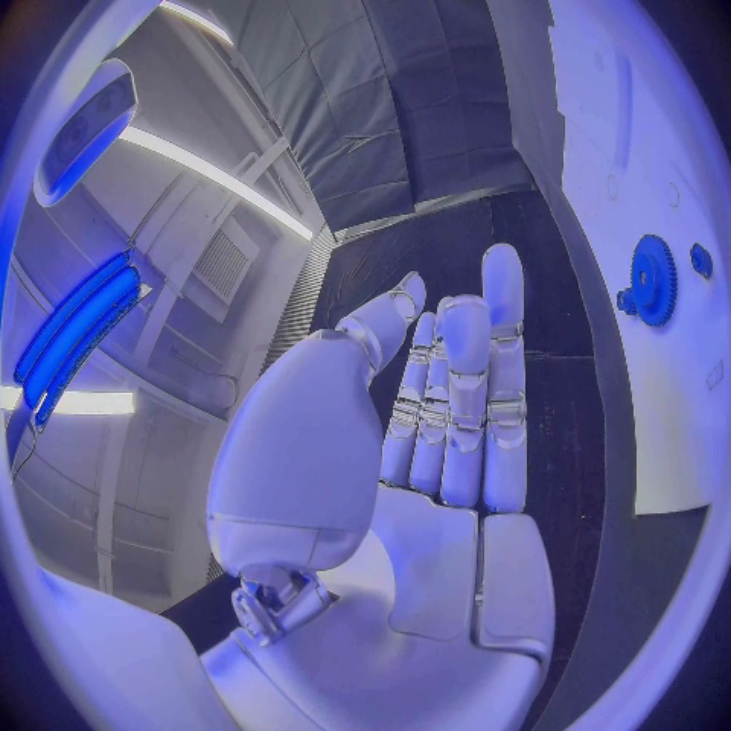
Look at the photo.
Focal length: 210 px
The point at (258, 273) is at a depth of 7.1 feet.
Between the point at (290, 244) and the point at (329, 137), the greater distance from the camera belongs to the point at (290, 244).
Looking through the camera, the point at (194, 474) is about 5.1 feet away.
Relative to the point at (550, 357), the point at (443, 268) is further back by 0.8 feet.
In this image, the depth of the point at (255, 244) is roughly 6.8 feet.
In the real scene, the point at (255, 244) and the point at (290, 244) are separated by 1.4 feet, point to point.
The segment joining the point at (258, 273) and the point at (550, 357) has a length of 8.8 feet.
